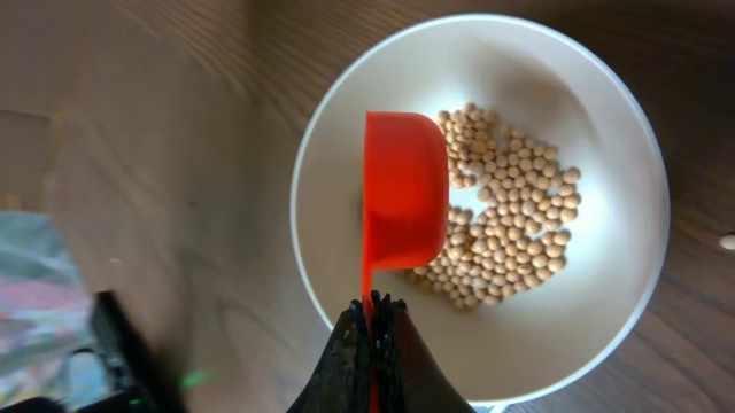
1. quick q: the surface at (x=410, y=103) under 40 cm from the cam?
yes
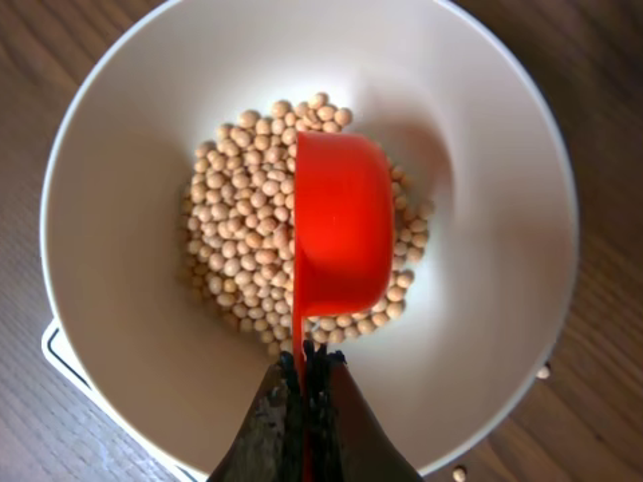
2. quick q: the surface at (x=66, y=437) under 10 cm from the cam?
no
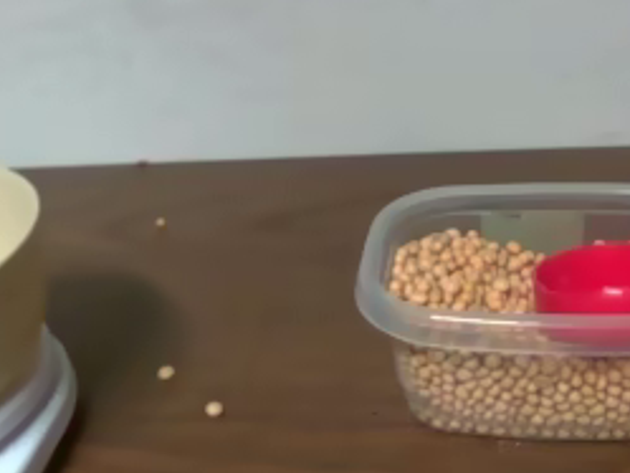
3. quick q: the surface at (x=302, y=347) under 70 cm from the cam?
yes
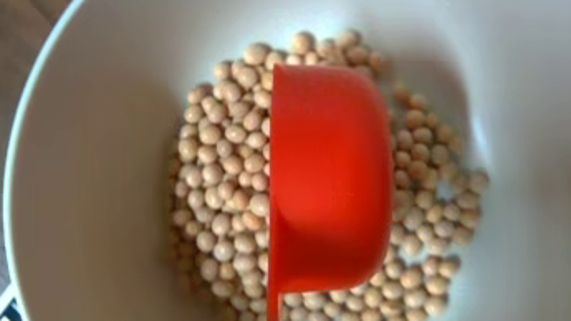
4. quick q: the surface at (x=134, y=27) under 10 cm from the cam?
no
